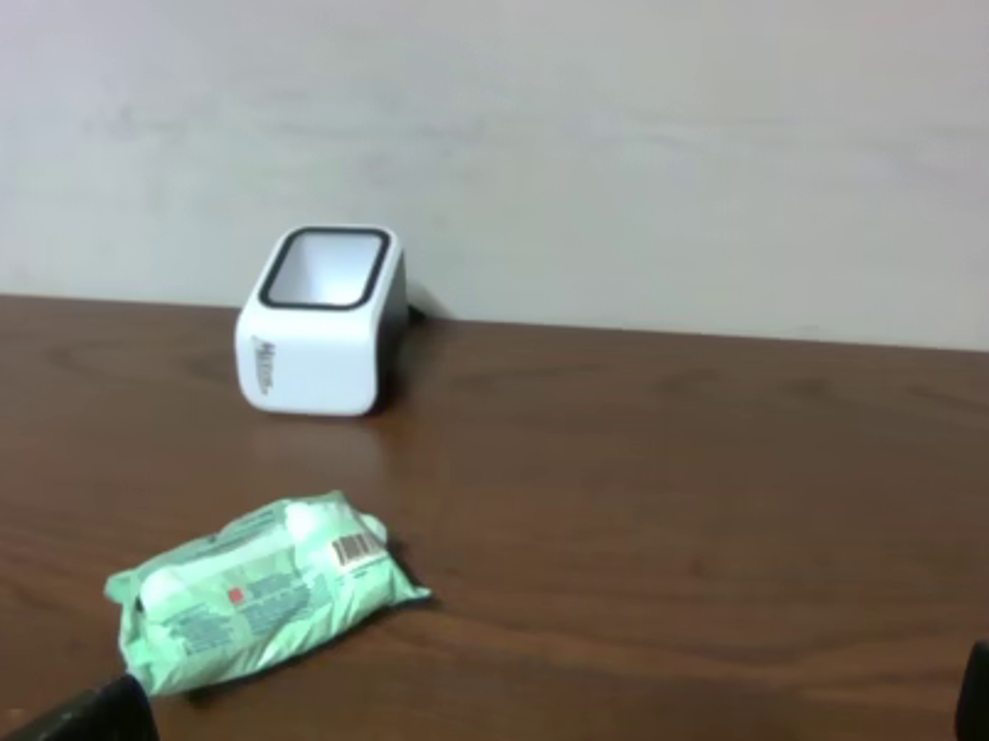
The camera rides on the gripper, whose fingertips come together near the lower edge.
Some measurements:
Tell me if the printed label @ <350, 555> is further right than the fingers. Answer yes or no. No.
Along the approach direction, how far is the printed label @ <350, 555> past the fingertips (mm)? 211
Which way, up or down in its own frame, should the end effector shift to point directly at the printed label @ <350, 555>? down
